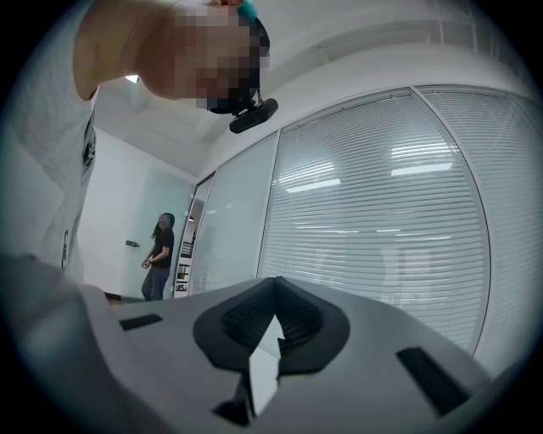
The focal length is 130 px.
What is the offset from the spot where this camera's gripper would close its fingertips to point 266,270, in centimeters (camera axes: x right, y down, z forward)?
(-2.5, 25.9, 58.3)

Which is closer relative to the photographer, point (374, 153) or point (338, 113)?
point (374, 153)

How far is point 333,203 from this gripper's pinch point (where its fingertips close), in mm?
564

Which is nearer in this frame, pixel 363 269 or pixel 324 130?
pixel 363 269

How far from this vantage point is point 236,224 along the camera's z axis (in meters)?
0.973

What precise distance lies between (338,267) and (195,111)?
2.946m

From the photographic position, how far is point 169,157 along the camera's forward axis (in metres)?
1.858

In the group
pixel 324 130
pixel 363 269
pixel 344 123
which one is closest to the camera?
pixel 363 269

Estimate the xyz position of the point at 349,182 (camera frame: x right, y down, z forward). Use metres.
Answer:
(0.364, -0.157, 0.548)

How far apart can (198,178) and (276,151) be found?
1881mm

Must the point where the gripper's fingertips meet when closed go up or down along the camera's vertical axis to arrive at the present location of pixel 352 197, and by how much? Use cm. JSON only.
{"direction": "up", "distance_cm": 13.3}

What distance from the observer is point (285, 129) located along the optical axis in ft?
3.181

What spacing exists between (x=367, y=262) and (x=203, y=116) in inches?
113.65

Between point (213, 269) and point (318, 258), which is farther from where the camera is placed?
point (213, 269)

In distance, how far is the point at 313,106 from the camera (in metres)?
0.818

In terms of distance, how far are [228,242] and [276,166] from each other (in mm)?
682

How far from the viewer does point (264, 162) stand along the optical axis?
0.995 meters

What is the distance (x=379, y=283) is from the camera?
1.171 ft

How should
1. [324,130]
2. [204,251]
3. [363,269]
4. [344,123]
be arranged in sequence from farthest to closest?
[204,251] → [324,130] → [344,123] → [363,269]

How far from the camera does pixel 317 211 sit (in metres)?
0.613

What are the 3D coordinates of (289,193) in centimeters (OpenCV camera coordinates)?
(10.3, -13.1, 75.3)

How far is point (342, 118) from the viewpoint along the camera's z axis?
66.2 centimetres

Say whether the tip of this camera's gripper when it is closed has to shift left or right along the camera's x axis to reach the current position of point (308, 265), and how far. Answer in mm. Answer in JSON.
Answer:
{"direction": "right", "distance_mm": 173}

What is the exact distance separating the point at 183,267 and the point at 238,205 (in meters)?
1.787

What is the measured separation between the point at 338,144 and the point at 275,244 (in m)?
0.683

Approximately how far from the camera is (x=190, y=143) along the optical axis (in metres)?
2.133

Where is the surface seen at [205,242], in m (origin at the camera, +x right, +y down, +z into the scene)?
(-0.684, 0.271, 1.215)
